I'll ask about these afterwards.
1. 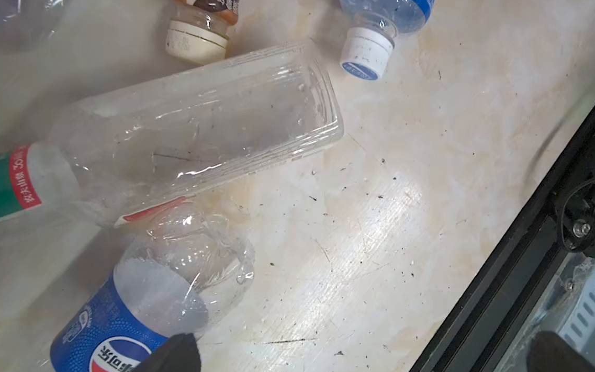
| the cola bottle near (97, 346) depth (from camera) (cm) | 19 |
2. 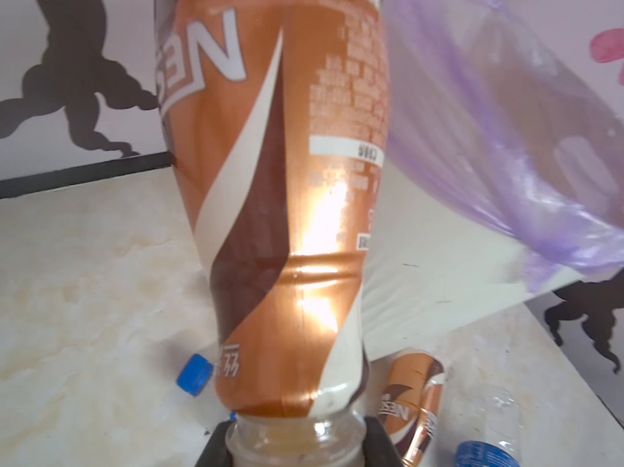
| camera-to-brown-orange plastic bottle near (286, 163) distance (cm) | 7 |
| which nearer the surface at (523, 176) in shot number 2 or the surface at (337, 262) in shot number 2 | surface at (337, 262) in shot number 2 |
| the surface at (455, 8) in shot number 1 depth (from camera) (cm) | 26 |
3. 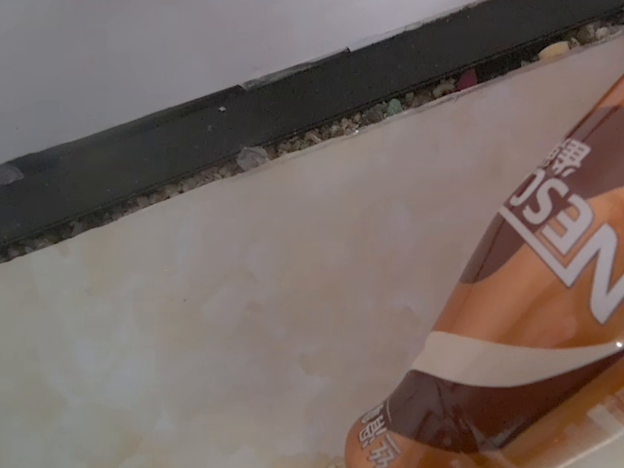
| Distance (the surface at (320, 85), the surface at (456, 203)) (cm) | 7 |
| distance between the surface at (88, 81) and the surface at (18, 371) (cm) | 9 |
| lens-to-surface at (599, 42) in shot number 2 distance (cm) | 55 |
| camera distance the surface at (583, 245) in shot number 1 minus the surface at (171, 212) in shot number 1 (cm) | 7 |
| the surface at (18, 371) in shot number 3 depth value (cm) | 19 |
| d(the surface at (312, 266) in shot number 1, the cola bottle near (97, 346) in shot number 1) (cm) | 12 |
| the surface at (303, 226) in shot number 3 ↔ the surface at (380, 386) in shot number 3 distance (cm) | 5 |
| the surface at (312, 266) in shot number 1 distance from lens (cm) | 26 |
